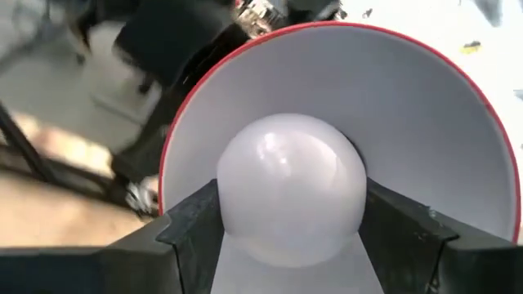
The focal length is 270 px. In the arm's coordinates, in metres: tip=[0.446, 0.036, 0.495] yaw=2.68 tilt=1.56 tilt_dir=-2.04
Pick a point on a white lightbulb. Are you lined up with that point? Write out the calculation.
White lightbulb: pixel (292, 178)
Spot straight below the gripper: (286, 191)
Offset right in the image ≈ -0.007 m (measured in the arm's xy plane; from this camera angle, the point appears right of the landing spot)
Offset up in the image ≈ -0.015 m (measured in the arm's xy plane; from this camera angle, the point appears above the landing spot)
Image right, in the arm's axes = (cos(yaw), sin(yaw)) = (cos(2.68), sin(2.68)) = (-0.895, 0.445)
Image up, in the arm's axes = (-sin(yaw), cos(yaw)) = (-0.445, -0.895)
Move = offset right * image right + offset up * image up = -0.007 * (-0.895, 0.445) + (-0.015) * (-0.445, -0.895) = (0.013, 0.010) m
Goal = tip + move = (0.446, 0.036) + (0.013, 0.010) = (0.459, 0.046) m
Length of the move = sqrt(0.013^2 + 0.010^2) = 0.016 m
Lined up (within 0.02 m)? 0.016 < 0.02, so yes
